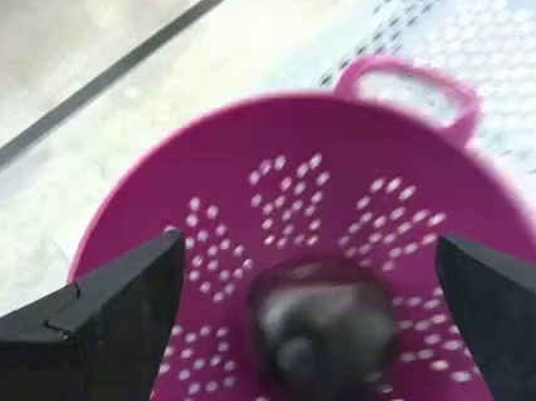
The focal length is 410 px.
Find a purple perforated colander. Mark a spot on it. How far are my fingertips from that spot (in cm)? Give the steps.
Where the fingertips would meet: pixel (312, 248), depth ≈ 11.0 cm
Purple perforated colander: pixel (306, 173), depth ≈ 18.4 cm
Ahead = object depth - fingertip depth = 18.4 - 11.0 = 7.4 cm
Right of the fingertips ≈ 0.4 cm
Down from the fingertips ≈ -2.1 cm
Straight-line distance = sqrt(ahead^2 + right^2 + down^2) = sqrt(7.4^2 + 0.4^2 + (-2.1)^2) = 7.7 cm
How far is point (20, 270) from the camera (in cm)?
129.8
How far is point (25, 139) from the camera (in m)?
1.55
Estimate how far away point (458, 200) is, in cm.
15.1
